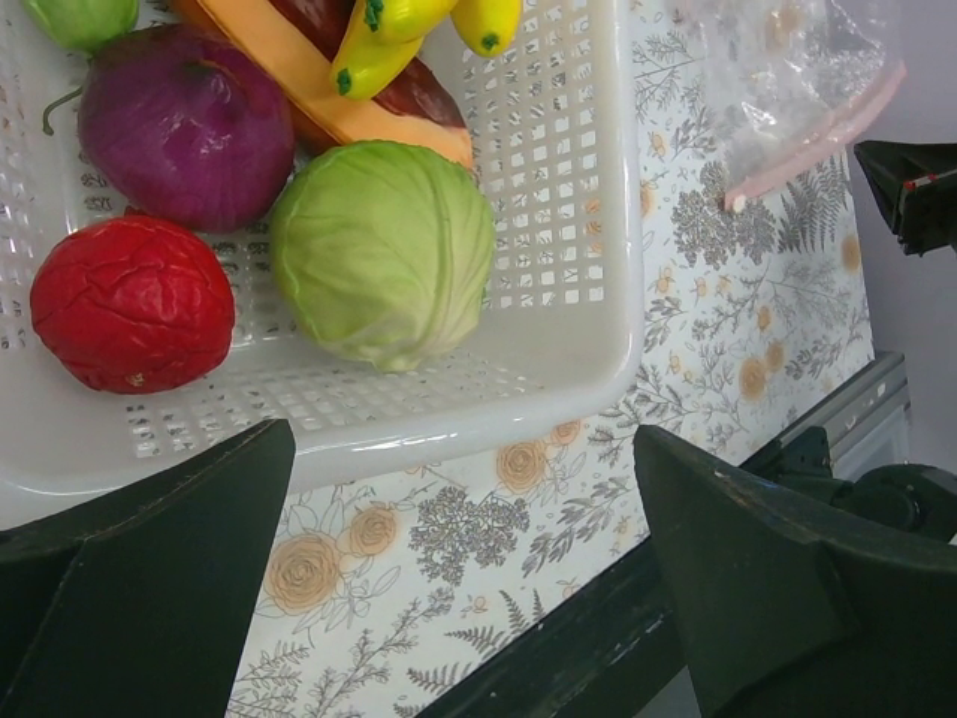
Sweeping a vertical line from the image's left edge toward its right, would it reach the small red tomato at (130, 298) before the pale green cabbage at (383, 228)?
Yes.
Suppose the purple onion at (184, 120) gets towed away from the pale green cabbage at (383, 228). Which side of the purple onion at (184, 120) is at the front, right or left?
Left.
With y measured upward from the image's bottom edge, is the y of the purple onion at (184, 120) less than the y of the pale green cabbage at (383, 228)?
No.
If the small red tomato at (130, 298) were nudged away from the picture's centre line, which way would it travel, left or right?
Left.
